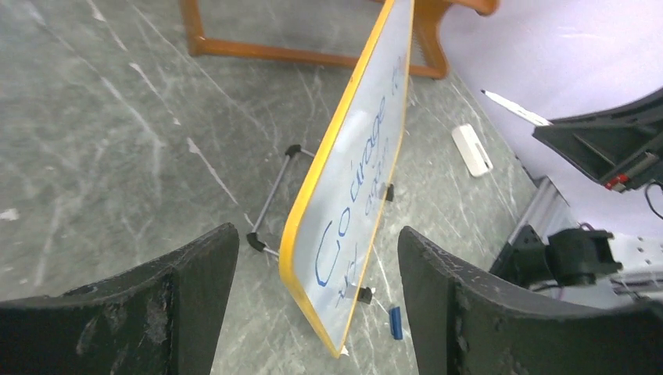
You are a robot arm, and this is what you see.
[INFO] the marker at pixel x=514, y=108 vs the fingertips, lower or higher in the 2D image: higher
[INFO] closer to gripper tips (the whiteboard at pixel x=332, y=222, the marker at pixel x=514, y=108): whiteboard
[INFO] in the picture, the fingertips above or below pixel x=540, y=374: above
